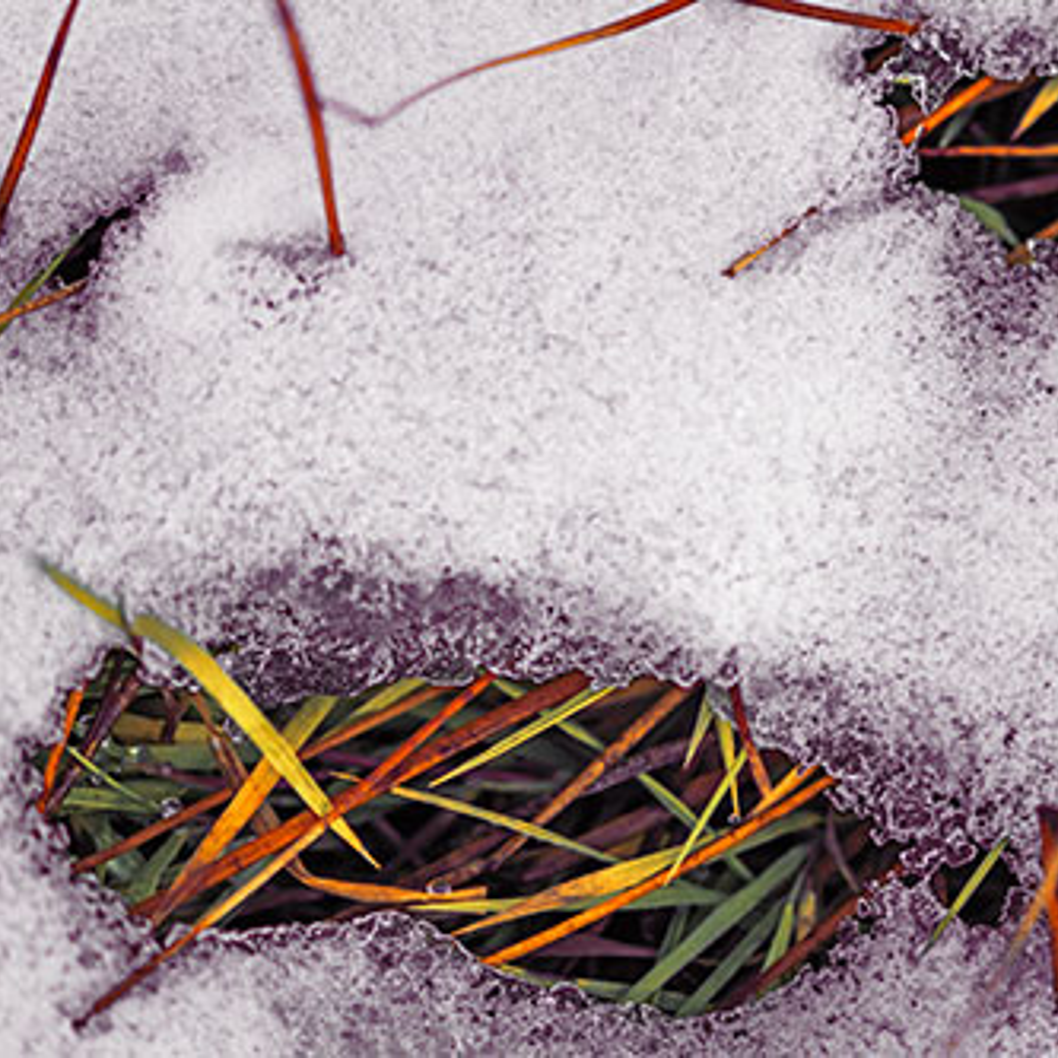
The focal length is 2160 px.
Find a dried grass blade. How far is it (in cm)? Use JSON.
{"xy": [659, 881], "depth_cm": 54.2}
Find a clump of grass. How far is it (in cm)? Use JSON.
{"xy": [462, 821], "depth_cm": 55.4}
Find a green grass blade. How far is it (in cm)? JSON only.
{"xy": [220, 694], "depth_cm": 51.2}
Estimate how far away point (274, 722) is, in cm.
53.9
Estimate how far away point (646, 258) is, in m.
0.519
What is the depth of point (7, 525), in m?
0.511
